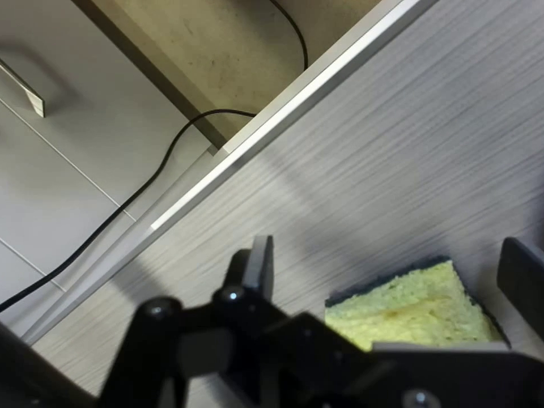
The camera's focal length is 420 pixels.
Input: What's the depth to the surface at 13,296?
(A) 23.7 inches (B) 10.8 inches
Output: A
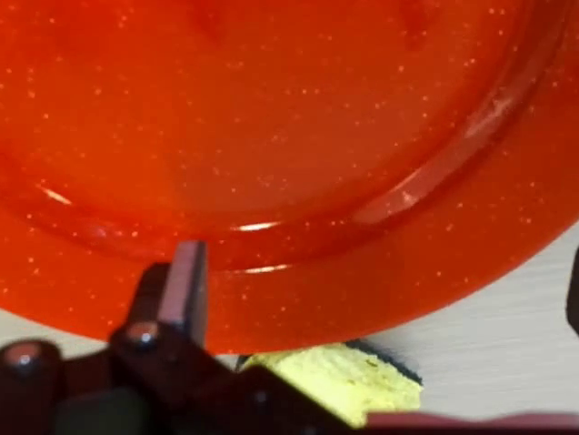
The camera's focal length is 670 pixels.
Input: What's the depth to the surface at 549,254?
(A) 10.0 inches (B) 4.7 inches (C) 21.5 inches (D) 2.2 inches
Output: A
